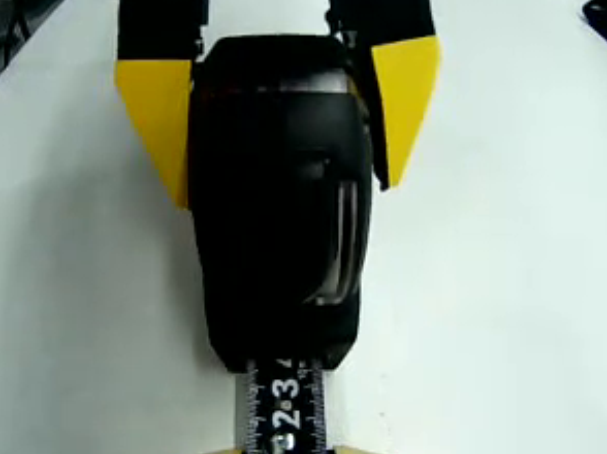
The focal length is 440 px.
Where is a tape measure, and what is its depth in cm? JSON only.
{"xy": [288, 419], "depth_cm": 12.1}
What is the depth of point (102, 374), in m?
0.14
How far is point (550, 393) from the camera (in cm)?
13.2
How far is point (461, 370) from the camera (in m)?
0.14
